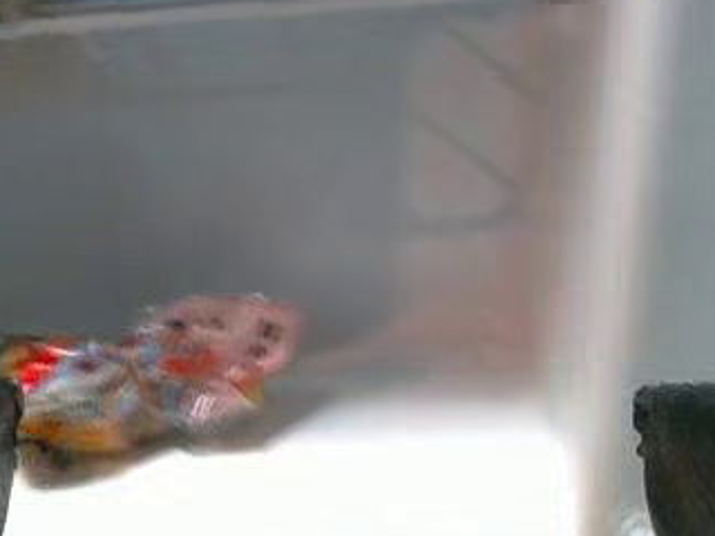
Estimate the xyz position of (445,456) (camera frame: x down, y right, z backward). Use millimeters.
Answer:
(88, 40, -421)

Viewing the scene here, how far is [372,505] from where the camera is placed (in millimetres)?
388

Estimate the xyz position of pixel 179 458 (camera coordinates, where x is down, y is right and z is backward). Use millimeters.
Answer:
(90, -85, -416)

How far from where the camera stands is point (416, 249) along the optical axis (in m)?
0.514

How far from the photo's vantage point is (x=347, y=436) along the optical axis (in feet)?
1.434

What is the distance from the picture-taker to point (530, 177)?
46.7 cm

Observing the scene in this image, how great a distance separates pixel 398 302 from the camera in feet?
1.709

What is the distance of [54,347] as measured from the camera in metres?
0.401

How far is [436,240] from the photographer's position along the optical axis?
1.682 ft

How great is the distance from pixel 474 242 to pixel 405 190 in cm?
4.9

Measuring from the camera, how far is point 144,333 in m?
0.414

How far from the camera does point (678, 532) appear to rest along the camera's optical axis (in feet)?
0.315

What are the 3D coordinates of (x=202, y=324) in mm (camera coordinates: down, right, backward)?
(27, -75, -421)
